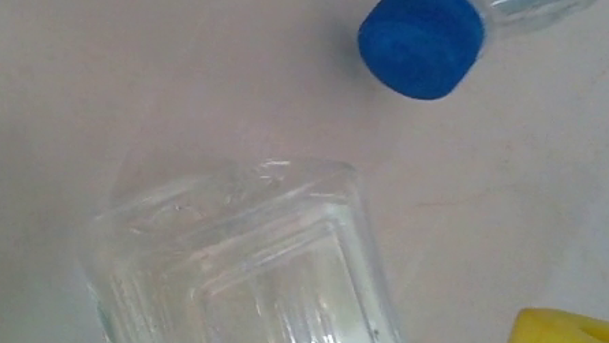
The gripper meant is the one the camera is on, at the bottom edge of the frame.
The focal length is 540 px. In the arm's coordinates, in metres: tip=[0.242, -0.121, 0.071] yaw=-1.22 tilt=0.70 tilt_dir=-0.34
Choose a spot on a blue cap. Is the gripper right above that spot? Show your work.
Blue cap: pixel (421, 37)
Spot straight below the gripper: (138, 284)
Gap right in the image ~ 0.064 m
Gap up in the image ~ 0.064 m
Image right, in the arm's axes = (cos(yaw), sin(yaw)) = (cos(-1.22), sin(-1.22)) = (0.344, -0.939)
Image up, in the arm's axes = (-sin(yaw), cos(yaw)) = (0.939, 0.344)
Move = gap right * image right + gap up * image up = 0.064 * (0.344, -0.939) + 0.064 * (0.939, 0.344) = (0.082, -0.038) m
New position = tip + move = (0.242, -0.121) + (0.082, -0.038) = (0.324, -0.159) m
Distance to move = sqrt(0.082**2 + (-0.038)**2) = 0.090 m
Lined up (within 0.02 m)? 0.090 >= 0.02, so no
